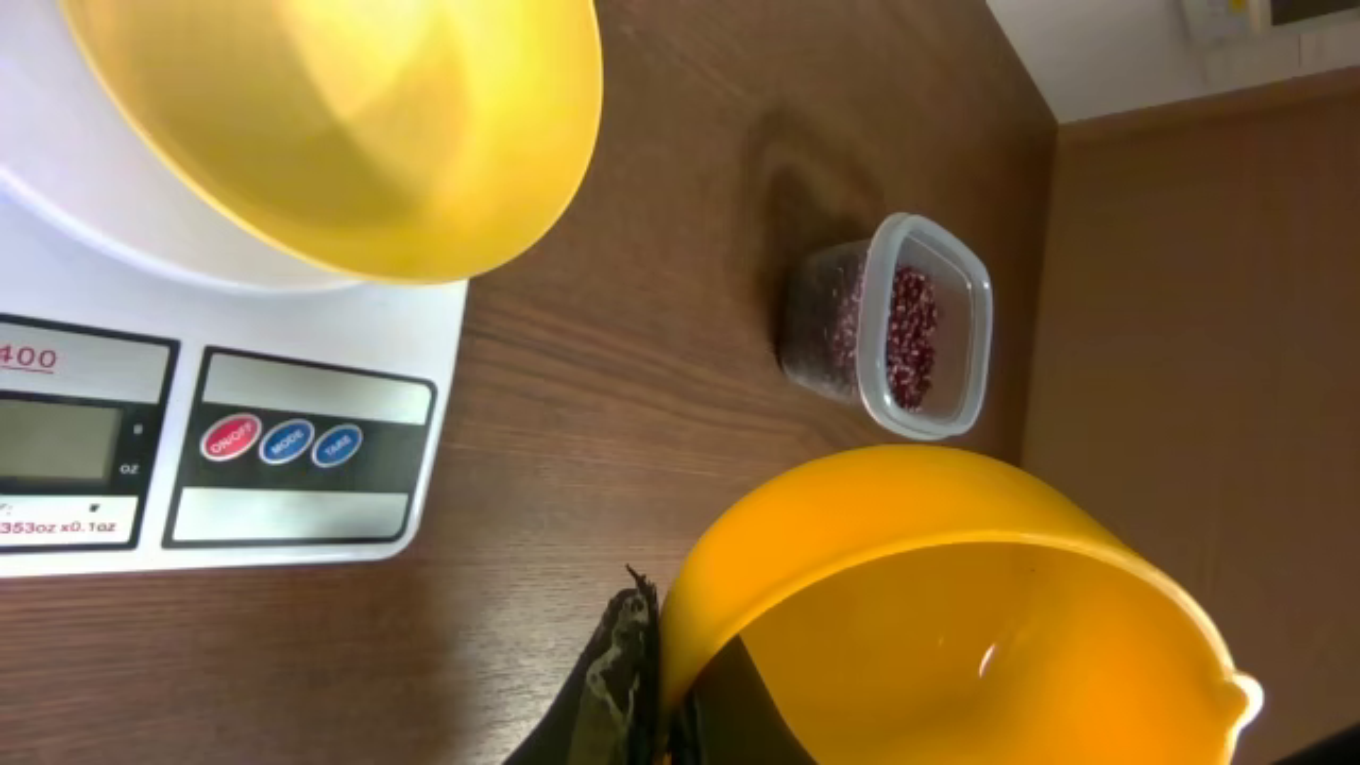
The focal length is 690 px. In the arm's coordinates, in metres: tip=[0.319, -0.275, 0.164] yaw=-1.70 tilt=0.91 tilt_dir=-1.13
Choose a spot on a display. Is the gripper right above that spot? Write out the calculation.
Display: at (58, 436)
Spot straight below the gripper: (283, 488)
Gap right in the picture ≈ -0.050 m
Gap up in the picture ≈ 0.019 m
Picture right, in the arm's axes = (cos(yaw), sin(yaw)) = (cos(-1.70), sin(-1.70)) = (-0.129, -0.992)
Picture up, in the arm's axes = (-sin(yaw), cos(yaw)) = (0.992, -0.129)
Move = gap right · picture right + gap up · picture up = -0.050 · (-0.129, -0.992) + 0.019 · (0.992, -0.129) = (0.025, 0.047) m
Goal = tip + move = (0.319, -0.275) + (0.025, 0.047) = (0.344, -0.228) m
Length of the move = √(0.025² + 0.047²) = 0.053 m
Lined up (within 0.02 m)? 0.053 ≥ 0.02, so no
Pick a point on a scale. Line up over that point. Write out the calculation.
Scale: at (224, 400)
Spot straight below the gripper: (283, 488)
Gap right in the picture ≈ -0.016 m
Gap up in the picture ≈ 0.026 m
Picture right, in the arm's axes = (cos(yaw), sin(yaw)) = (cos(-1.70), sin(-1.70)) = (-0.129, -0.992)
Picture up, in the arm's axes = (-sin(yaw), cos(yaw)) = (0.992, -0.129)
Move = gap right · picture right + gap up · picture up = -0.016 · (-0.129, -0.992) + 0.026 · (0.992, -0.129) = (0.028, 0.013) m
Goal = tip + move = (0.319, -0.275) + (0.028, 0.013) = (0.347, -0.262) m
Length of the move = √(0.028² + 0.013²) = 0.031 m
Already lined up (within 0.02 m)? 0.031 ≥ 0.02, so no
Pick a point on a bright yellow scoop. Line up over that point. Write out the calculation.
Bright yellow scoop: at (375, 126)
Spot straight below the gripper: (283, 488)
Gap right in the picture ≈ 0.014 m
Gap up in the picture ≈ 0.104 m
Picture right, in the arm's axes = (cos(yaw), sin(yaw)) = (cos(-1.70), sin(-1.70)) = (-0.129, -0.992)
Picture up, in the arm's axes = (-sin(yaw), cos(yaw)) = (0.992, -0.129)
Move = gap right · picture right + gap up · picture up = 0.014 · (-0.129, -0.992) + 0.104 · (0.992, -0.129) = (0.101, -0.027) m
Goal = tip + move = (0.319, -0.275) + (0.101, -0.027) = (0.420, -0.302) m
Length of the move = √(0.101² + (-0.027)²) = 0.105 m
Already lined up (within 0.02 m)? 0.105 ≥ 0.02, so no
